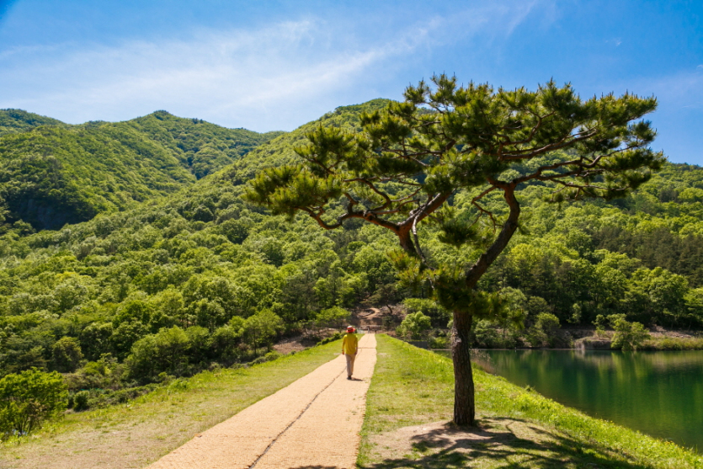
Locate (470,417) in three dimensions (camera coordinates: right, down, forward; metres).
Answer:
(2.08, 3.19, 7.24)

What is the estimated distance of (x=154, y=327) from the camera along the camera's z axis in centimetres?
4838

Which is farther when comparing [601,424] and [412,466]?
[601,424]

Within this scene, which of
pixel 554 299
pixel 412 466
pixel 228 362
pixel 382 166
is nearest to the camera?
pixel 412 466

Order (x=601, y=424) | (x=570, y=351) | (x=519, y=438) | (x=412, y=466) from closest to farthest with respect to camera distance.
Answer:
1. (x=412, y=466)
2. (x=519, y=438)
3. (x=601, y=424)
4. (x=570, y=351)

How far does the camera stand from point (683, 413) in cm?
1919

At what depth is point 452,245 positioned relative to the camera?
8.47 meters

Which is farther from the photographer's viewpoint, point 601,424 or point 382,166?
point 601,424

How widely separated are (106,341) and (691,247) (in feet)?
294

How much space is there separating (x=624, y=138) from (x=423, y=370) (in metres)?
9.65

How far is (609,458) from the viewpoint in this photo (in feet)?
20.6

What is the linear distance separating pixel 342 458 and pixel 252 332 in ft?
130

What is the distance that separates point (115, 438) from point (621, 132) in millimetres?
9570

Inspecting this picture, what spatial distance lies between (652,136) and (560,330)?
2390 inches

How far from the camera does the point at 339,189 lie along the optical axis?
24.3ft

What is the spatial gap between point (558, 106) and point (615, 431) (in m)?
8.39

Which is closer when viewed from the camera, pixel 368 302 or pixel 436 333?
pixel 436 333

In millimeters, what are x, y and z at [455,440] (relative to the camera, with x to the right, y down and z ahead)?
(1616, 3220, 6461)

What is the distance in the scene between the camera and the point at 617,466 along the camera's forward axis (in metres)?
5.73

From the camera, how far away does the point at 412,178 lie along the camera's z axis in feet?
30.4

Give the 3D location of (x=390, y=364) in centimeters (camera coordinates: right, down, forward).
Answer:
(151, 506, 1616)

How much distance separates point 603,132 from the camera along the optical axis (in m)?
6.78

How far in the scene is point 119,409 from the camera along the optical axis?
360 inches
